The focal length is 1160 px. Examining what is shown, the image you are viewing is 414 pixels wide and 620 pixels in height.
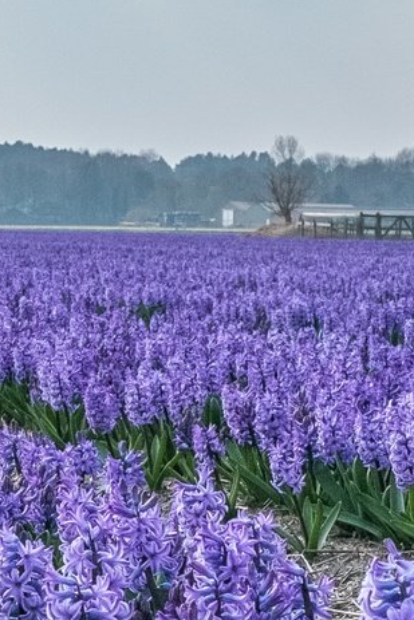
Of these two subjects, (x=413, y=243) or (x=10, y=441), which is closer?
(x=10, y=441)

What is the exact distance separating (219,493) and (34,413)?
516 centimetres

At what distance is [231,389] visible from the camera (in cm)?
677

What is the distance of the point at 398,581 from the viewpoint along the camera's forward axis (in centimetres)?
225

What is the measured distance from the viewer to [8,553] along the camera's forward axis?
3172 mm

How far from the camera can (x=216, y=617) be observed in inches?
107

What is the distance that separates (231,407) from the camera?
6.69 metres

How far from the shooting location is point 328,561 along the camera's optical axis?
6.09 metres

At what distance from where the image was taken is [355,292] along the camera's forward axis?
1468 centimetres

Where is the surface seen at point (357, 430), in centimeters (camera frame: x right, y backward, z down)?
(76, -601, 61)

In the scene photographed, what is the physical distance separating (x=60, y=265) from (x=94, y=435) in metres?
13.6

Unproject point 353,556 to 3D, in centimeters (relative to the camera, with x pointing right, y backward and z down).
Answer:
(75, -618, 126)

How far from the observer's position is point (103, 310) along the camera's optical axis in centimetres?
1477

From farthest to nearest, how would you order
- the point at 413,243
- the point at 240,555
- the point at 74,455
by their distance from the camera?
1. the point at 413,243
2. the point at 74,455
3. the point at 240,555

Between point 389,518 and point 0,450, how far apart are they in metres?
1.97

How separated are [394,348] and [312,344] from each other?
2.17 feet

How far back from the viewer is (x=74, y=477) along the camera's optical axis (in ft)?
13.7

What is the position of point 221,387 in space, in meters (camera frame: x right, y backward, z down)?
(0.09, -7.37, 0.48)

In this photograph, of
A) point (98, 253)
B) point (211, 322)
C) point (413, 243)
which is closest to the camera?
point (211, 322)

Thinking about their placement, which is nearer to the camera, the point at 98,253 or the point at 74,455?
the point at 74,455

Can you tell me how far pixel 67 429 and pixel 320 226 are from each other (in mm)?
52878

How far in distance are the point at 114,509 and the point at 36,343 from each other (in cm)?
582

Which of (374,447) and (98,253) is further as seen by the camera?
(98,253)
